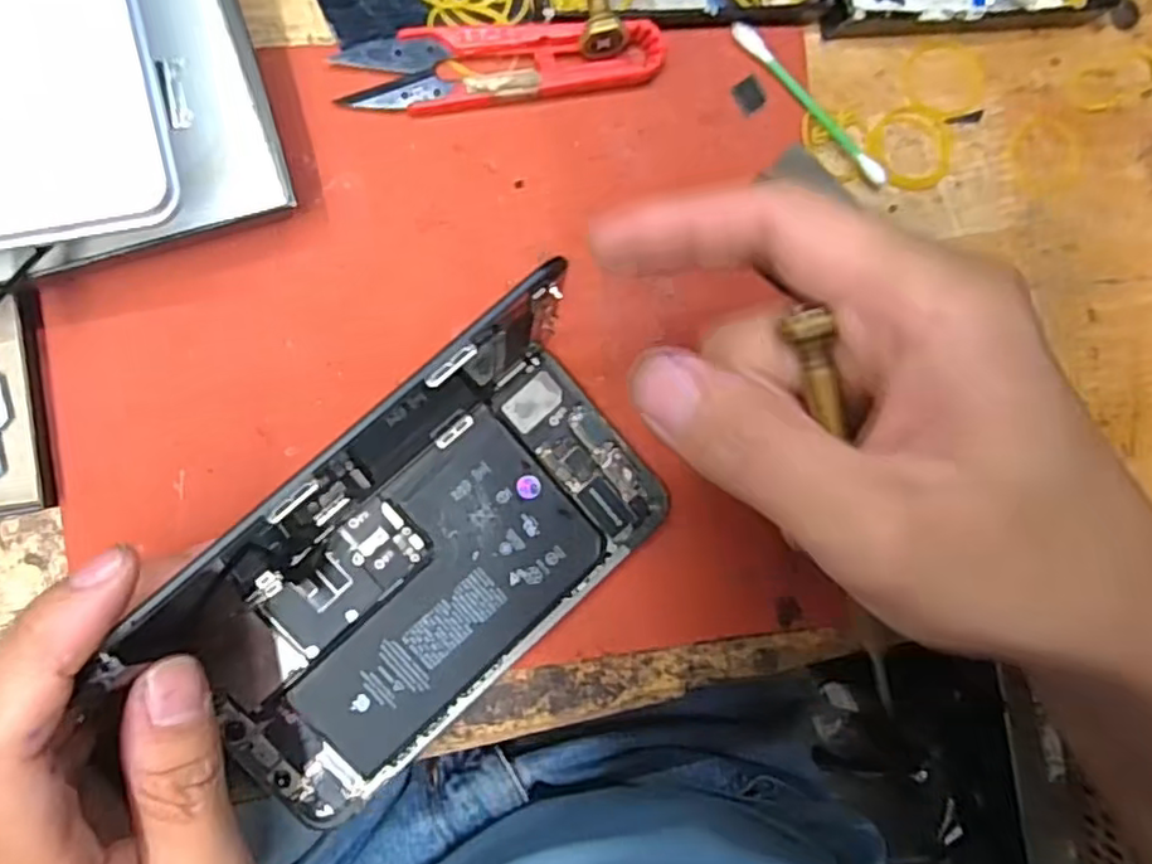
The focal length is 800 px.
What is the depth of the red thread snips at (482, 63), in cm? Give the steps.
Edge pixels: (338, 99), (652, 80)
Physical span ~ 9.8 cm
Span in pixels = sqrt((652 - 338)**2 + (99 - 80)**2) = 315 px
Depth = focal length * physical span / span in pixels = 800 * 9.8 / 315 = 24.9 cm
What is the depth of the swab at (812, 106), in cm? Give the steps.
Edge pixels: (734, 23), (887, 187)
Physical span ~ 7.6 cm
Span in pixels = sqrt((887 - 734)**2 + (187 - 23)**2) = 224 px
Depth = focal length * physical span / span in pixels = 800 * 7.6 / 224 = 27.1 cm
